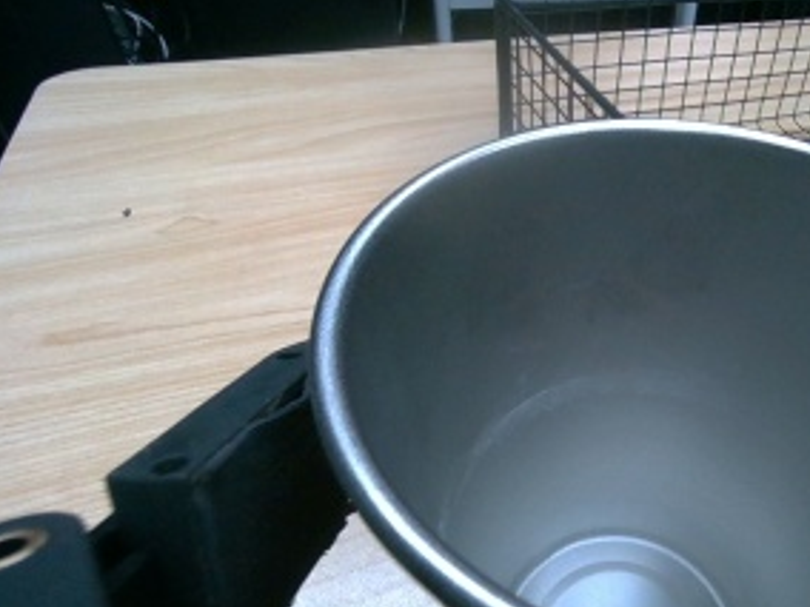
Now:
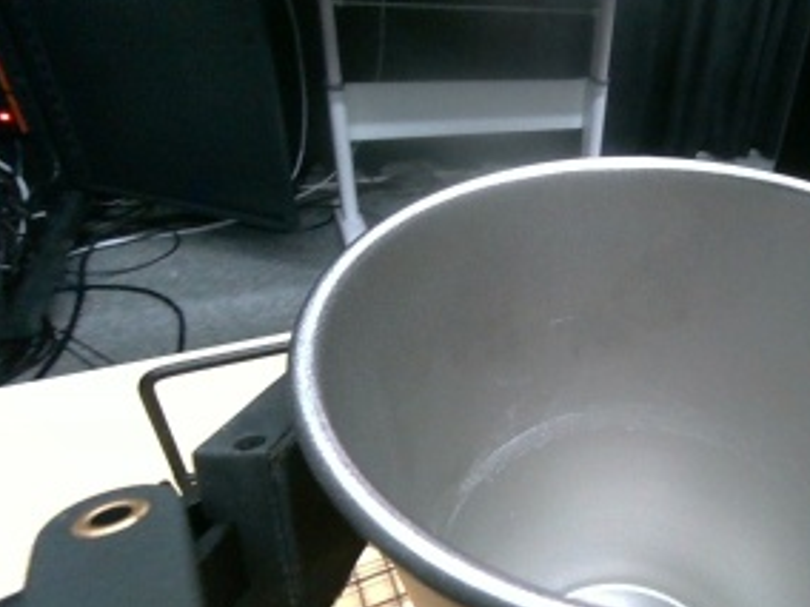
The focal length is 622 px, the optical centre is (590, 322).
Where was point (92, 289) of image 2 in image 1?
hidden
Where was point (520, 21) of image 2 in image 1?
out of view
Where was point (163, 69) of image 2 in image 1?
out of view
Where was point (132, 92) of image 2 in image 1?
out of view
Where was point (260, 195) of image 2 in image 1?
hidden
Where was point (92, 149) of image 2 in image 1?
[215, 15]
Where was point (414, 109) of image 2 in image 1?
out of view
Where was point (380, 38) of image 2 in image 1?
out of view
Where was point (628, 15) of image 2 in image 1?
out of view
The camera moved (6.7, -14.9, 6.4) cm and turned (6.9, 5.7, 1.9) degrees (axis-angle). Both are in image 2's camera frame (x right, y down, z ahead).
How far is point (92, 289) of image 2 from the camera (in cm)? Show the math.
Match in image 1: hidden, so can't triangulate
Depth by eye: about 139.2 cm
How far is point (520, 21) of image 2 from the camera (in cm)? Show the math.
Match in image 1: out of view, so can't triangulate
Depth by eye: about 184.7 cm
